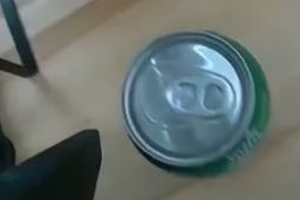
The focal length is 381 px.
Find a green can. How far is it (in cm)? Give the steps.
Position in the image: (194, 102)
Edges: (122, 103), (267, 103)
Apparent size = 267 - 122 = 145 px
Real size ~ 5.8 cm
Depth = focal length * real size / apparent size = 381 * 5.8 / 145 = 15.2 cm
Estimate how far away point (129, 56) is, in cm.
28.8
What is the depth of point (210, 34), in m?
0.154
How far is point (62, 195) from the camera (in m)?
0.082
